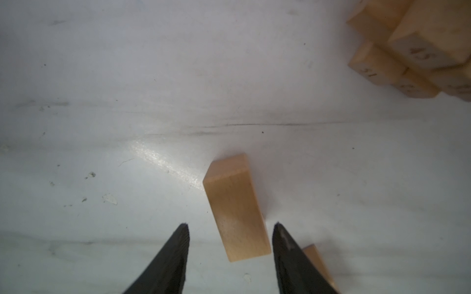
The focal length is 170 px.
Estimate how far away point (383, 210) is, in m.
0.129
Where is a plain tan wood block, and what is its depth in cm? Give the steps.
Position in the image: (228, 185)
Endpoints: (213, 215), (258, 203)
Apparent span = sqrt((258 - 213)^2 + (215 - 203)^2) = 47 px
Actual span: about 2.9 cm
Depth = focal length * actual span / apparent span = 170 * 2.9 / 47 = 10.5 cm
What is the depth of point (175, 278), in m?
0.077
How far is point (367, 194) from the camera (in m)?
0.128
